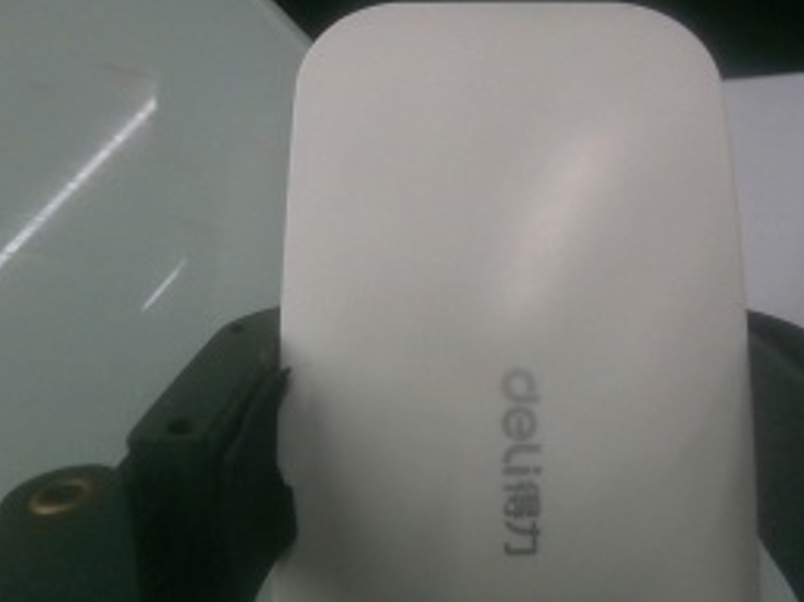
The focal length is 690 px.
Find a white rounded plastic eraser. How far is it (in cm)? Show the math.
Location: (512, 348)
Edges: (285, 346), (745, 346)
Size in the image = 745 - 285 = 460 px
True size ≈ 6.0 cm
Depth = focal length * true size / size in the image = 690 * 6.0 / 460 = 9.0 cm
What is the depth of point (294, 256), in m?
0.090
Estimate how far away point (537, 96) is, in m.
0.092
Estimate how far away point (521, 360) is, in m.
0.087
